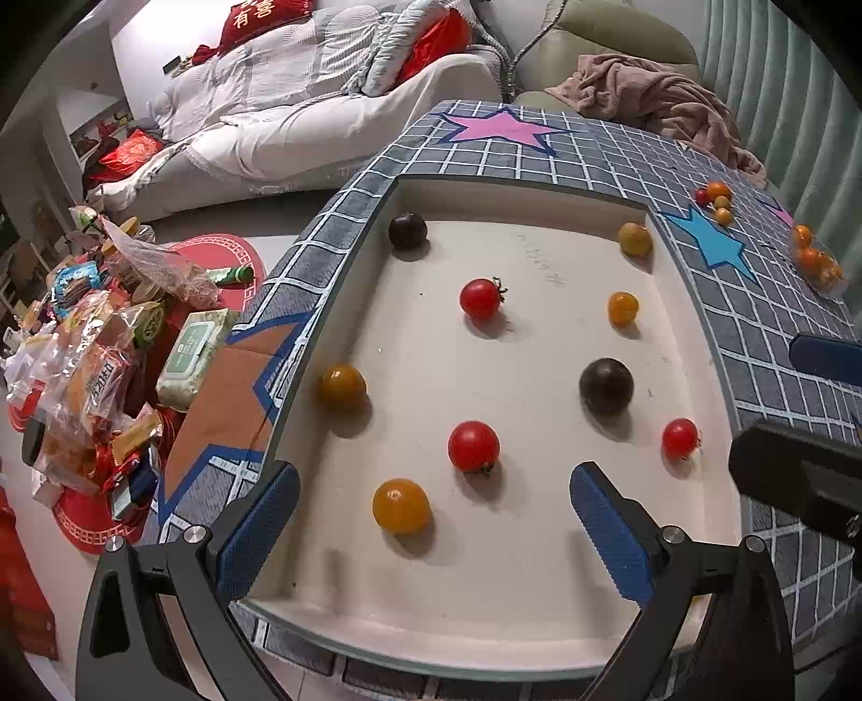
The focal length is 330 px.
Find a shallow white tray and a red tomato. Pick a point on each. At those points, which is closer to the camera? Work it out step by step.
Shallow white tray: pixel (485, 620), depth ≈ 10.6 cm
Red tomato: pixel (473, 446), depth ≈ 13.1 cm
Compare the depths: 10.6 < 13.1
Closer to the camera: shallow white tray
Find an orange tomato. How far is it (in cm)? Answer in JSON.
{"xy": [402, 506], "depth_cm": 11.9}
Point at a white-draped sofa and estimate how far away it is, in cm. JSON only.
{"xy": [302, 108], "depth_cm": 88.6}
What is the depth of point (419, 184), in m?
0.237
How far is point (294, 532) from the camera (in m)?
0.127
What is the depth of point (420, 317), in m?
0.191
